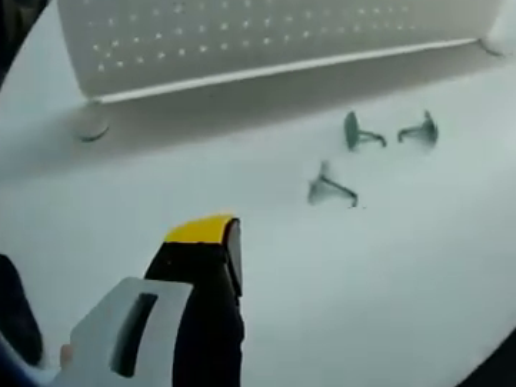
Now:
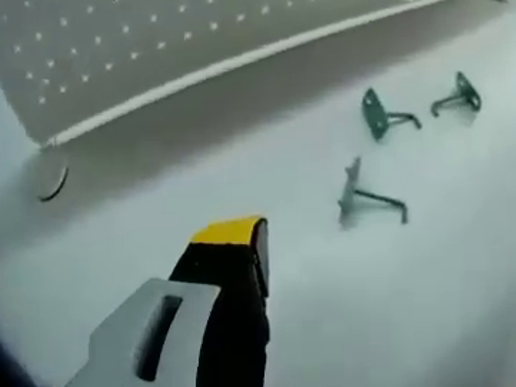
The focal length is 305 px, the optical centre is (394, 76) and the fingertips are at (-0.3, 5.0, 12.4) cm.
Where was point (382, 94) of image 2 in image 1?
[360, 117]
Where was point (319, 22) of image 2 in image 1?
[314, 54]
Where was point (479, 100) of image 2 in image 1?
[437, 135]
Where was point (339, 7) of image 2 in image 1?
[331, 44]
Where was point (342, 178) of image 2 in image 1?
[317, 168]
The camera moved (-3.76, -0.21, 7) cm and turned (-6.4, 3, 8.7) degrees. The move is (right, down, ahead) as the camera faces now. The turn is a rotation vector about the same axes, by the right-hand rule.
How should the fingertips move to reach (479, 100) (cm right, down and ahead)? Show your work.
Same point in image 1: (437, 135)
Lens distortion: small
Without the rotation = (437, 135) rotated by (6.4, -3, -8.7) degrees = (426, 94)
Parallax in x = 426 - 479 = -53 px
Pixels from centre = 426 - 394 = 32 px
Depth = (focal length × move right - pixels from centre × move ahead) / parallax = (305 × (-3.76) - 32 × 7) / (-53) = (-1146.8 - 224) / (-53) = -1370.8 / (-53) = 25.9 cm
Right of the camera ≈ 7.4 cm
Down from the camera ≈ 2.1 cm
Offset = (right, down, depth) - fingertips = (7.4, 2.1, 25.9) - (-0.3, 5.0, 12.4) = (7.7, -2.9, 13.5) cm
Between the fingers? no
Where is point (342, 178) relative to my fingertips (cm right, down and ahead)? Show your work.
Same point in image 1: (317, 168)
Lens distortion: too large to triangulate
Depth ≈ 19.8 cm
Right of the camera ≈ -3.6 cm
Down from the camera ≈ 6.9 cm
Offset = (right, down, depth) - fingertips = (-3.6, 6.9, 19.8) - (-0.3, 5.0, 12.4) = (-3.3, 1.9, 7.4) cm
Between the fingers? no
